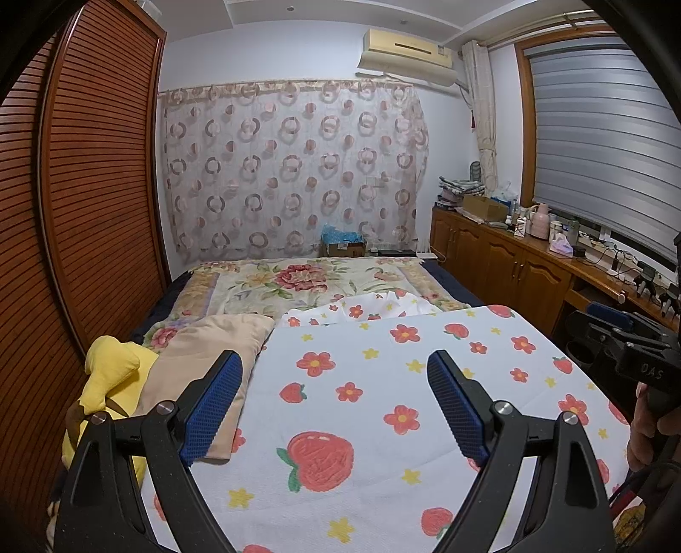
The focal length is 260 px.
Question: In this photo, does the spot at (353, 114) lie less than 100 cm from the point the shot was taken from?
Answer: No.

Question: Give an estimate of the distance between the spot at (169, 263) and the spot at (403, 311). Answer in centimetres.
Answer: About 192.8 cm, straight-line.

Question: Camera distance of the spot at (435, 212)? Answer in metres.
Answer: Estimated at 2.146 m.

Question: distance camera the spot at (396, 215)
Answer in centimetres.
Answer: It's about 211.1 cm away.

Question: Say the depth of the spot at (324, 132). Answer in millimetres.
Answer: 1768 mm, roughly.

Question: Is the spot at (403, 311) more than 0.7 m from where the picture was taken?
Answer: Yes.

